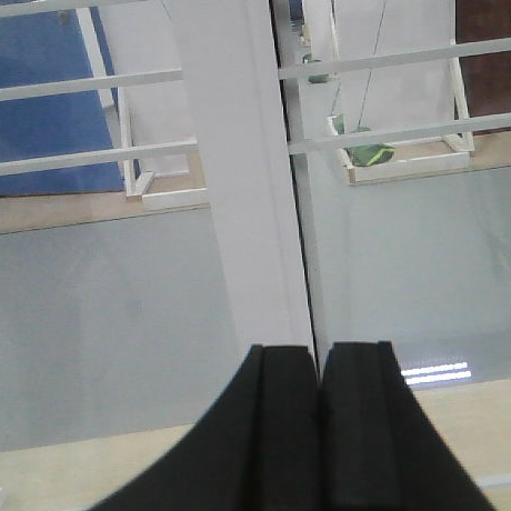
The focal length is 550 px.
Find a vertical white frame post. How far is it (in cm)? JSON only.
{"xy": [224, 36], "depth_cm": 44.8}
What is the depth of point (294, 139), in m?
0.50
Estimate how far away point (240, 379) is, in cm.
10.0
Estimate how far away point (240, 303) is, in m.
0.56
